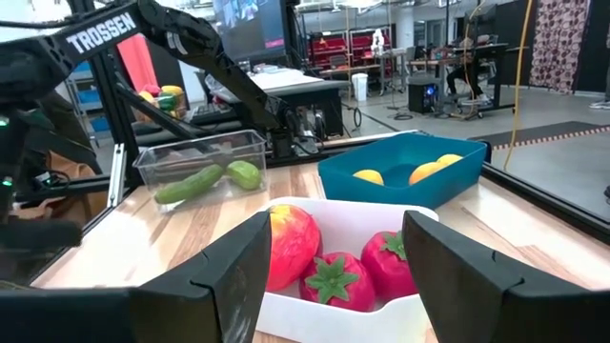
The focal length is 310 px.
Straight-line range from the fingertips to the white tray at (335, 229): 10.2 inches.
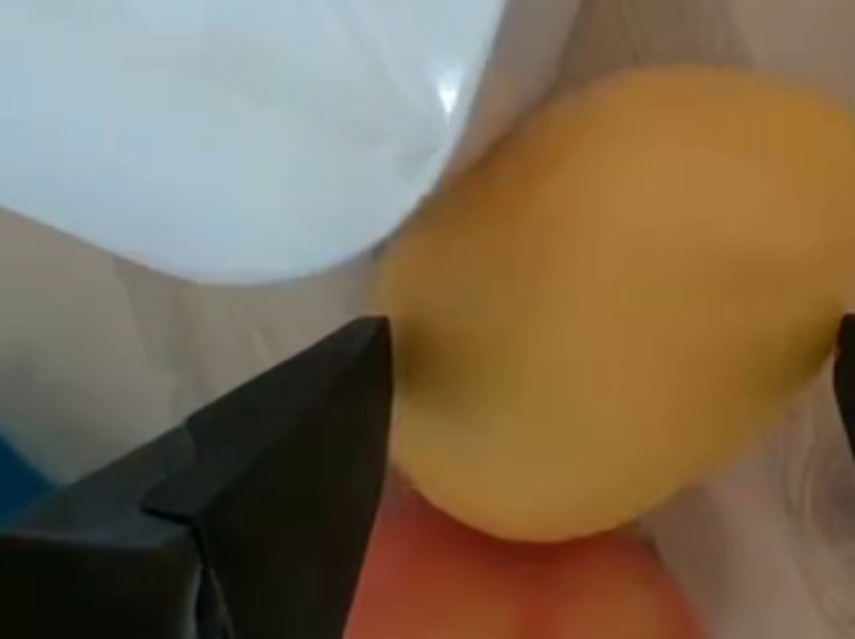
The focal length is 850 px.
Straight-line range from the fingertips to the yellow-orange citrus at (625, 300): 0.4 inches.
